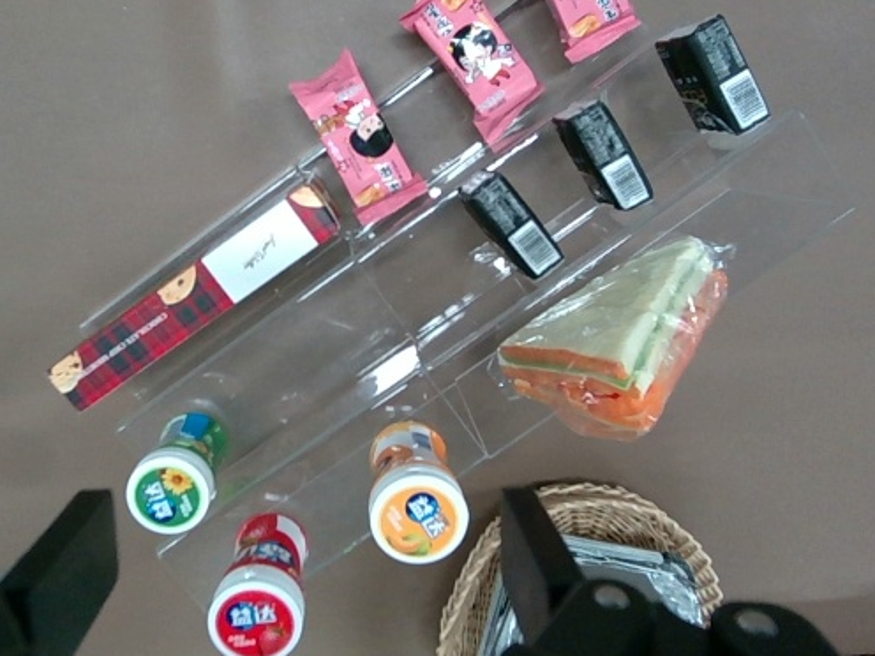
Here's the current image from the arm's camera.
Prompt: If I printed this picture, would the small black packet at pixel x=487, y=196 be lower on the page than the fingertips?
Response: no

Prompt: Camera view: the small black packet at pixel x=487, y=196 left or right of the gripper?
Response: right

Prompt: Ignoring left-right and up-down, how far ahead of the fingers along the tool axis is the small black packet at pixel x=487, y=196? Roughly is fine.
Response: 0.29 metres

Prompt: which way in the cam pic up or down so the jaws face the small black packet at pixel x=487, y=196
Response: up

